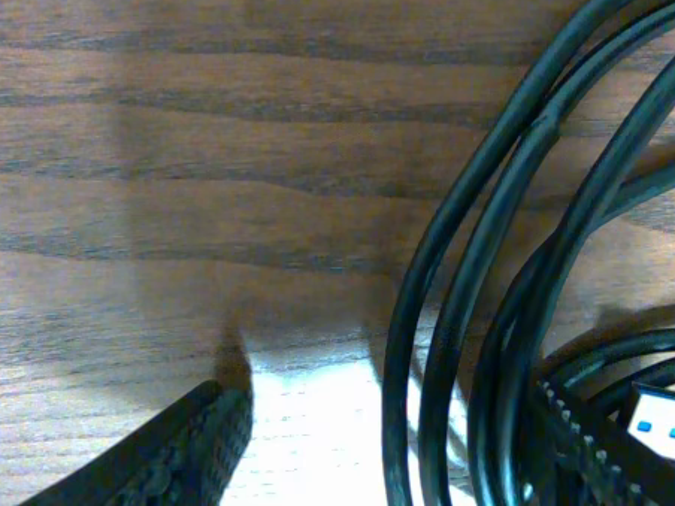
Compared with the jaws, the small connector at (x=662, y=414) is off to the right.
